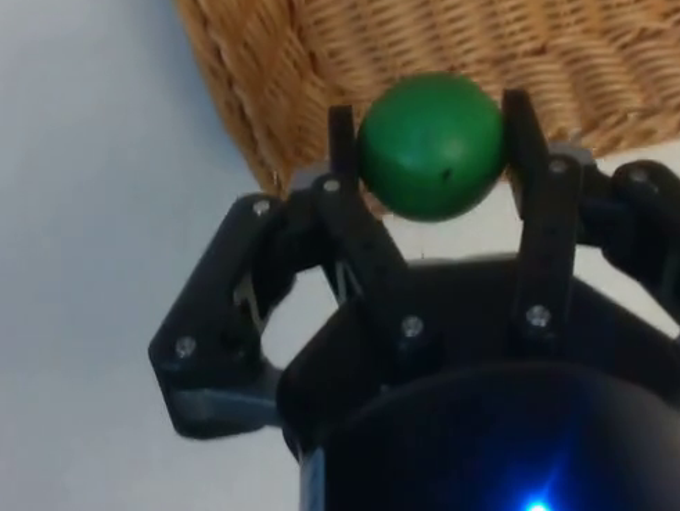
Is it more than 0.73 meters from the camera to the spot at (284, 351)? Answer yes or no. no
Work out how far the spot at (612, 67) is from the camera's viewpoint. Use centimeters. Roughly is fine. around 35 centimeters
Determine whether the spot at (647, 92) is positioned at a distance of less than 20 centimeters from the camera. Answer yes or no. no
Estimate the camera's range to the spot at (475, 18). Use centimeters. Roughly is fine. around 36 centimeters
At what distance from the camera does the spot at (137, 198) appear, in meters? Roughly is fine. around 0.43 meters
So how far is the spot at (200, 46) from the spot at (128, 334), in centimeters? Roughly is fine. around 22 centimeters
